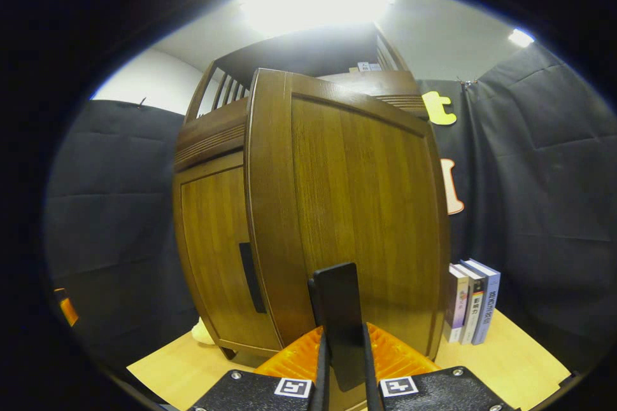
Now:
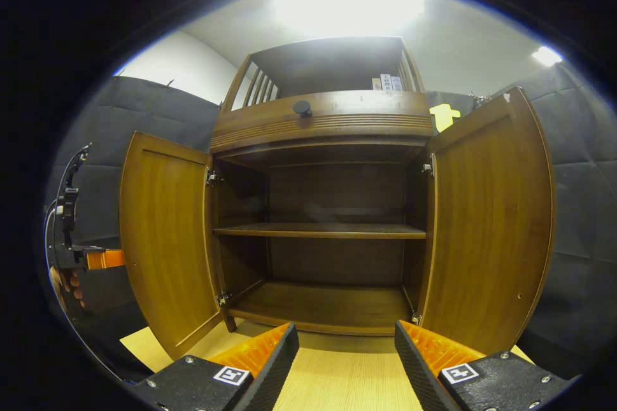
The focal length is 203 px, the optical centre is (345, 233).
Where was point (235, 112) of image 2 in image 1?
[198, 120]
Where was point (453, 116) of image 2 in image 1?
[443, 103]
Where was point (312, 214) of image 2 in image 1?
hidden
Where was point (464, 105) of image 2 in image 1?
[452, 91]
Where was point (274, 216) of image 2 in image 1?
hidden
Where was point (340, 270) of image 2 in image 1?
hidden
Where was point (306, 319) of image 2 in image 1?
hidden
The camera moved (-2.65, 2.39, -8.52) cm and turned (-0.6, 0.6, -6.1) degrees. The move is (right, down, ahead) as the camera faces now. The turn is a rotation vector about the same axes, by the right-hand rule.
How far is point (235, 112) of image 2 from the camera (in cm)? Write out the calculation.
In image 1: (198, 120)
Lens distortion: too large to triangulate
Depth ≈ 39.5 cm
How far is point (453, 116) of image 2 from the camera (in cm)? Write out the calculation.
In image 1: (443, 103)
Lens distortion: too large to triangulate
Depth ≈ 91.1 cm
